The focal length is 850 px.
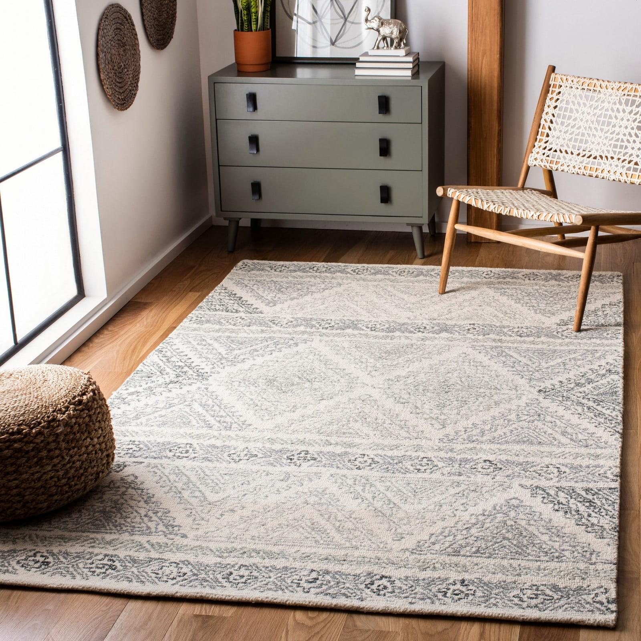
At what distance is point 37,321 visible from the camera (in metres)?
2.83

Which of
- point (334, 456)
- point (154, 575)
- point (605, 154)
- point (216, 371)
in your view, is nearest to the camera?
point (154, 575)

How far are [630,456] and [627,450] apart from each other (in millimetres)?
34

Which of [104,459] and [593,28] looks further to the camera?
[593,28]

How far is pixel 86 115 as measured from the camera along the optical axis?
2871 mm

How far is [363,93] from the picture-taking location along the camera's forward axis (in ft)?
11.1

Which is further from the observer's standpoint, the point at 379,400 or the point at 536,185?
the point at 536,185

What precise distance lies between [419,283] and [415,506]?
147 centimetres

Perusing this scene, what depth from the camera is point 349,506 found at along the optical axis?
193cm

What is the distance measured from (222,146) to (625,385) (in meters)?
1.94

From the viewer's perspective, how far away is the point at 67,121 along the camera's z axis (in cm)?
288

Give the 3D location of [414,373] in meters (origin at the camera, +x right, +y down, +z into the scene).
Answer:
(0.28, 0.16, 2.55)

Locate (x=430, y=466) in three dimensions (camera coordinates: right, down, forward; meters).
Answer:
(0.27, 0.36, 2.08)

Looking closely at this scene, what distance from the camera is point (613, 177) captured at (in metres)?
3.16

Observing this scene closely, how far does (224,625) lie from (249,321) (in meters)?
1.47

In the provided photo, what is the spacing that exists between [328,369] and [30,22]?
144cm

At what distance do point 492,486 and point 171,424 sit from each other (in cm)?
88

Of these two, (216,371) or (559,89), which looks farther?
(559,89)

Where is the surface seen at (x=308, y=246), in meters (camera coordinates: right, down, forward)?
(-0.05, -0.33, 3.81)

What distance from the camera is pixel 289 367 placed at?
8.60ft

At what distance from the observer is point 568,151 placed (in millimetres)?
3270

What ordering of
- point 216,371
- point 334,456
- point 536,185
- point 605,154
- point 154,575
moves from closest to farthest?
point 154,575 < point 334,456 < point 216,371 < point 605,154 < point 536,185

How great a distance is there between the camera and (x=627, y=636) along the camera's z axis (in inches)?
61.4
